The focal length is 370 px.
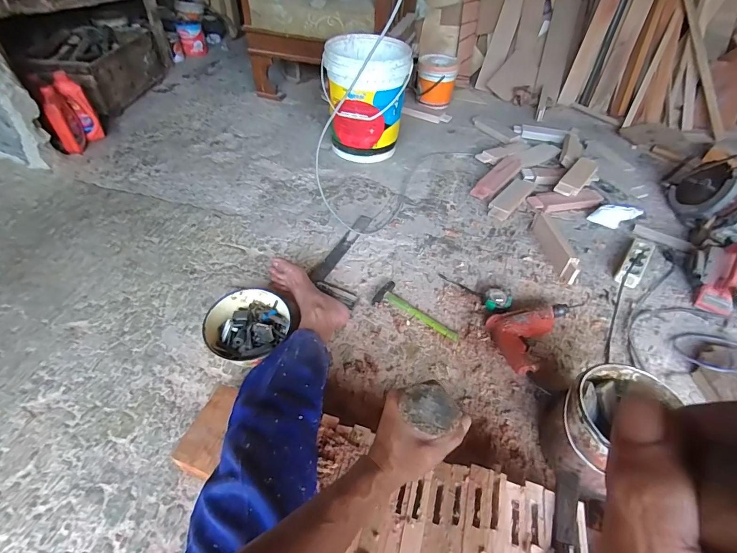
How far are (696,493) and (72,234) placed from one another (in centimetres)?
138.7

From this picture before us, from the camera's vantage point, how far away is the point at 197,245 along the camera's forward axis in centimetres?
109.1

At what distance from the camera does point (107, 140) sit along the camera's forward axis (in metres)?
1.480

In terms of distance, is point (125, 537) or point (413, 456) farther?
point (125, 537)

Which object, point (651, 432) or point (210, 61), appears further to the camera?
point (210, 61)

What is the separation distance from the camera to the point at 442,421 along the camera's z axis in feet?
1.189

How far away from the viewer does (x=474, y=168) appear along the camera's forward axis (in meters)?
1.434

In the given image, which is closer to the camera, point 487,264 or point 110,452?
point 110,452

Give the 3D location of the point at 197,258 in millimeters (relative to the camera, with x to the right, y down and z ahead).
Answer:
(-486, -51, 1053)

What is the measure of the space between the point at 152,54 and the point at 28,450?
6.220 feet

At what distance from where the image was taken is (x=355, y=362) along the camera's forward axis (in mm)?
855

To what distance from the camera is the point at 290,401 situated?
60.3cm

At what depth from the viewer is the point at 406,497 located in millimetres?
559

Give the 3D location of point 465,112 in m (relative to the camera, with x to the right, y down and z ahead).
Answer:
(0.476, -0.810, 1.826)

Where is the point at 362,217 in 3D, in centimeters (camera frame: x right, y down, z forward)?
(-2.1, -19.1, 120.8)

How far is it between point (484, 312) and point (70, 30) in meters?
2.190

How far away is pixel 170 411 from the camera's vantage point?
75.6 cm

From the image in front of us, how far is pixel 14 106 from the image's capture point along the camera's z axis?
1.175 meters

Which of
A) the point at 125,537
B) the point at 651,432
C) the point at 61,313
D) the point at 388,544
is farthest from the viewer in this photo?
the point at 61,313

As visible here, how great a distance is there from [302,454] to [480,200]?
3.448 feet

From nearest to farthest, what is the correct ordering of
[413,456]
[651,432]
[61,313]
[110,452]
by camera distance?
[651,432] < [413,456] < [110,452] < [61,313]

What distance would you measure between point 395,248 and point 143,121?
1305 millimetres

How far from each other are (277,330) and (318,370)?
192mm
